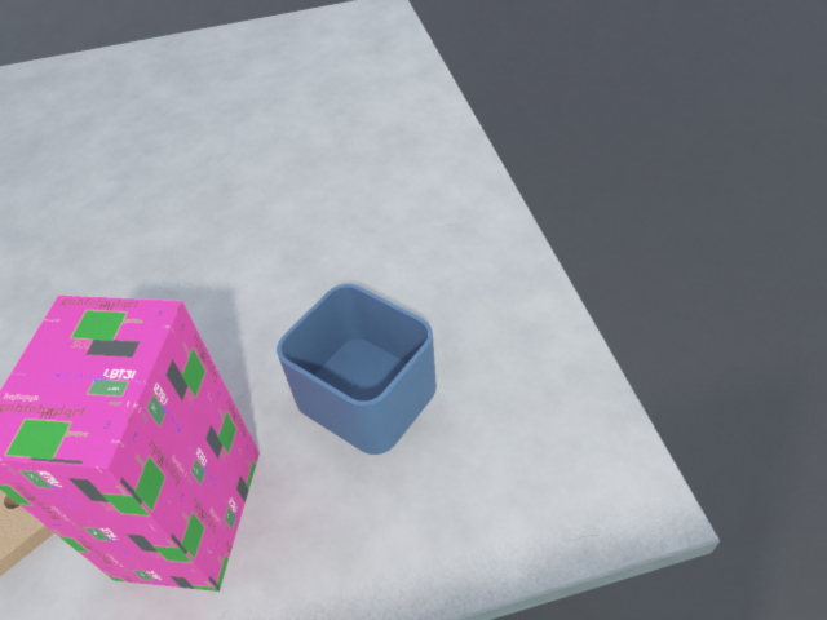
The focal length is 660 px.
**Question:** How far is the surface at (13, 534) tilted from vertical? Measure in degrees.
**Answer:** 90 deg.

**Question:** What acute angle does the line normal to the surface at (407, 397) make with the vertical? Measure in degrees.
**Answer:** 90 deg.

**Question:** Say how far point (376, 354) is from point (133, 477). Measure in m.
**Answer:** 0.311 metres.

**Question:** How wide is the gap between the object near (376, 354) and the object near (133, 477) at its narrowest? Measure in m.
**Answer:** 0.054 metres.

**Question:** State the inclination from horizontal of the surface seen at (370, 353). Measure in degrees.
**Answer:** 1 deg.

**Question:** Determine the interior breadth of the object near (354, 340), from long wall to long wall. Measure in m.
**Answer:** 0.097 metres.

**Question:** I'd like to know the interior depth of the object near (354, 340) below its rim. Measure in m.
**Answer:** 0.080 metres.

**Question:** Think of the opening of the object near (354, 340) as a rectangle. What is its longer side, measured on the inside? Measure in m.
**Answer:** 0.109 metres.

